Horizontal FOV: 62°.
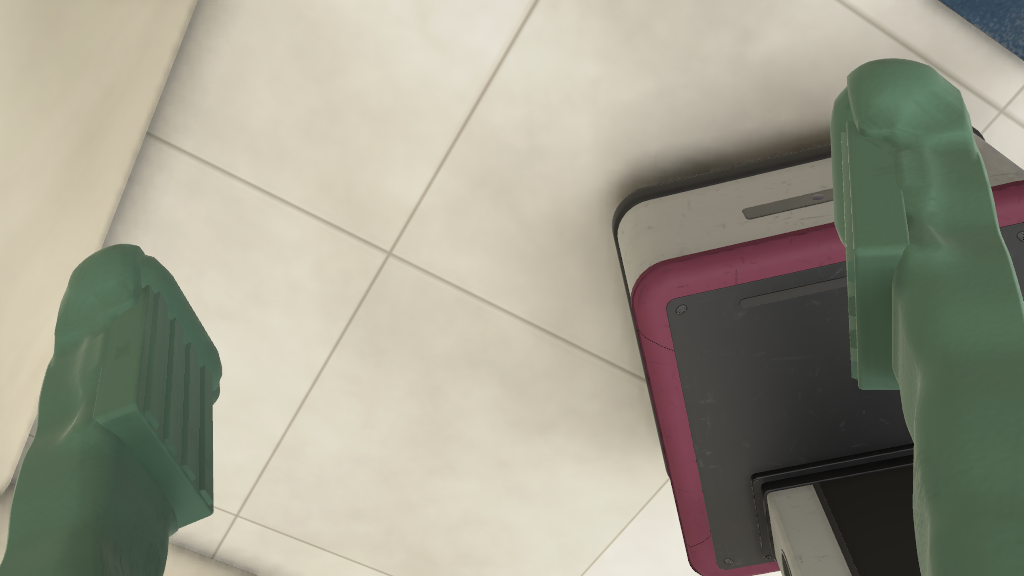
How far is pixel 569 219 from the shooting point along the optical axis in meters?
1.007

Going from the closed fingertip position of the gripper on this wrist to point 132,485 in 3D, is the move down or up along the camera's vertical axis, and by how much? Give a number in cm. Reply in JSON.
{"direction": "down", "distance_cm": 3.3}

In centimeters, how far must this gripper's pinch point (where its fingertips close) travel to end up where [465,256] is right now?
89.9

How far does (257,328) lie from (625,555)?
0.638m

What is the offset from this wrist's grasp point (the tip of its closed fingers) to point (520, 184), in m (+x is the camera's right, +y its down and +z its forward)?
(0.012, -0.110, 0.849)

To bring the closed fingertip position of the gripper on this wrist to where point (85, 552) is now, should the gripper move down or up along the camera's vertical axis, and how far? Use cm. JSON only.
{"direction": "down", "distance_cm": 3.6}

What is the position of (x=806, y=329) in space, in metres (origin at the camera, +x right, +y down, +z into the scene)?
(0.273, 0.039, 0.797)

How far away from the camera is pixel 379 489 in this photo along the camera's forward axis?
1222mm

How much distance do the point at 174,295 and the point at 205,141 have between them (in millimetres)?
890

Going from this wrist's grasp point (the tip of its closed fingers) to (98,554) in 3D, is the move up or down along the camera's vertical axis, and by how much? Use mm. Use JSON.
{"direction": "down", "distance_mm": 37}

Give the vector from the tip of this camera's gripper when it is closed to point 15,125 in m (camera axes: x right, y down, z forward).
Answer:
(-0.319, -0.096, 0.420)

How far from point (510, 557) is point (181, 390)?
1233 millimetres

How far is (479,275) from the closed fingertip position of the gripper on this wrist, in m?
0.911

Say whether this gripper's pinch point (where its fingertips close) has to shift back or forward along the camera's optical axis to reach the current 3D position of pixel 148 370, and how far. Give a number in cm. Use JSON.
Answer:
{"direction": "back", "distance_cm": 2.2}

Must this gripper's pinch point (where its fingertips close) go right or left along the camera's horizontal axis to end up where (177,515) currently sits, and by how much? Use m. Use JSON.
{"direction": "left", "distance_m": 0.042}

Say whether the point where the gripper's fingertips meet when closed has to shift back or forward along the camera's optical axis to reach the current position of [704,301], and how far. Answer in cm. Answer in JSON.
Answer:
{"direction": "forward", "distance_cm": 64.6}

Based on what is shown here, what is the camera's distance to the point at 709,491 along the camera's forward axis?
0.899 metres

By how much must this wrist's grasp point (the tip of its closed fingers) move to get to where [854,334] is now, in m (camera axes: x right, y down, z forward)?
(0.042, 0.014, -0.035)

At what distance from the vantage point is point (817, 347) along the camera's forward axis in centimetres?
80.7

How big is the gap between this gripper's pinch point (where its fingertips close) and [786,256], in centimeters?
67.3
